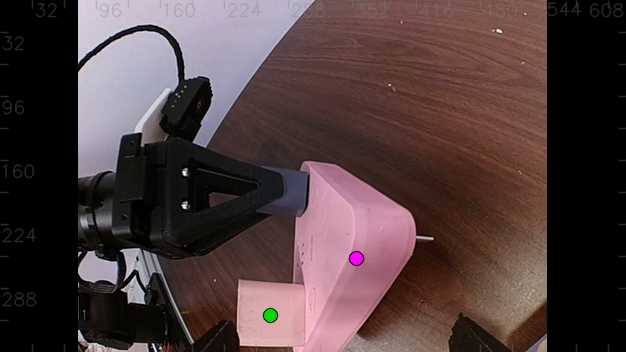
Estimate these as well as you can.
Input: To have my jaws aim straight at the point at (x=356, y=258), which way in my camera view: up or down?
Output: Up.
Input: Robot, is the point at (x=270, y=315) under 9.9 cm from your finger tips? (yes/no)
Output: Yes
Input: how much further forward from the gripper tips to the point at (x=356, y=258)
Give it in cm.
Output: Roughly 3.0 cm ahead of the tips.
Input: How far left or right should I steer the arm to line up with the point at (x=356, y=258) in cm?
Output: My estimate is 0.5 cm right.
